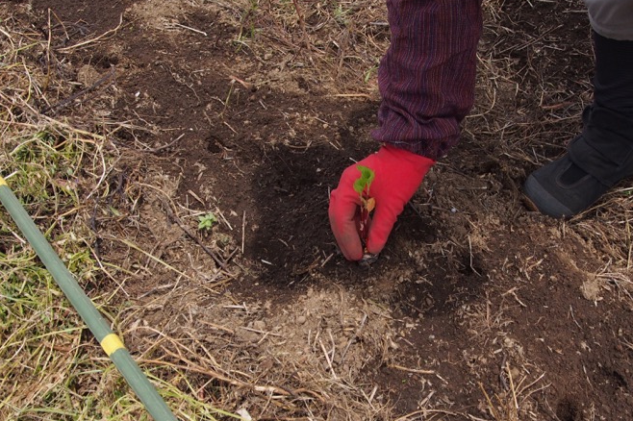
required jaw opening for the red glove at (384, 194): 0.096 meters.
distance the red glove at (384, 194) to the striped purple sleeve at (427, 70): 0.184 meters.
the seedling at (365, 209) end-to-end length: 0.136 meters.
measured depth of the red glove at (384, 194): 1.181 meters.
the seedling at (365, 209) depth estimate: 1.165 meters.
